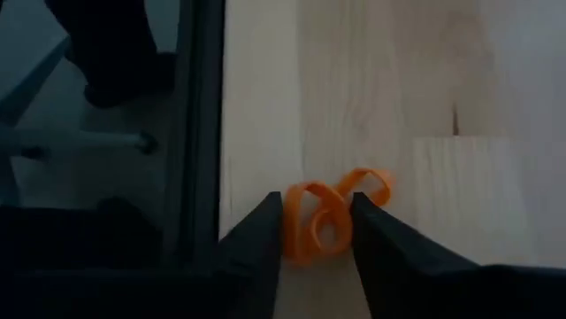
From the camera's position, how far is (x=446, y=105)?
3.77 inches

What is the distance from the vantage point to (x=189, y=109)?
0.309 feet

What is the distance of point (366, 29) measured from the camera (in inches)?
4.05

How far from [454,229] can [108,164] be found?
77.1 cm

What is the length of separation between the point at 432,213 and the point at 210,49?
0.09 m

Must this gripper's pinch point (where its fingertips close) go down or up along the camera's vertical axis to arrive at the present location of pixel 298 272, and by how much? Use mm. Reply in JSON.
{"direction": "down", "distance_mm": 17}

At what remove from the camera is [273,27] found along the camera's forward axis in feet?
0.33

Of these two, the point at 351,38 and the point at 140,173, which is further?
the point at 140,173

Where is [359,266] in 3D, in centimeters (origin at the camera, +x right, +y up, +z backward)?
(2.3, -3.3, -8.9)

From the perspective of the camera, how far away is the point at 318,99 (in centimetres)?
9.7

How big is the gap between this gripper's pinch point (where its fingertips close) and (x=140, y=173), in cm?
68.4

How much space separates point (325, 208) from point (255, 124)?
3.6 cm

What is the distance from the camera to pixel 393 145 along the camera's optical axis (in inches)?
3.58

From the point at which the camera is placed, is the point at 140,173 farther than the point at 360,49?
Yes

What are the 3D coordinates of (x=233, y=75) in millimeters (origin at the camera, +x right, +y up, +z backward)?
(-19, 30, -100)

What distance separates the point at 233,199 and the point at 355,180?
40mm

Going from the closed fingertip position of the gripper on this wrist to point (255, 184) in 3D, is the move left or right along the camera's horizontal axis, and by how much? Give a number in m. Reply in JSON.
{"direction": "left", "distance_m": 0.020}

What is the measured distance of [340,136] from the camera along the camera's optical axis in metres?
0.09

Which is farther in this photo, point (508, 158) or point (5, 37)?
point (5, 37)

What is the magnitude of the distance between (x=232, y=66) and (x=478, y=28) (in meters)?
0.09

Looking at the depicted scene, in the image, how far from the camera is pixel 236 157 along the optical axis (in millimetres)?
91

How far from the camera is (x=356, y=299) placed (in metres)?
0.09

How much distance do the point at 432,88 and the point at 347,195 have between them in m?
0.05

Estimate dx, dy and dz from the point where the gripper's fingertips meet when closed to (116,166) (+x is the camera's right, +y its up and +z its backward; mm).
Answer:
(-423, 5, -580)

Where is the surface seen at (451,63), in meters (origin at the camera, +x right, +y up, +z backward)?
(0.059, 0.035, -0.102)
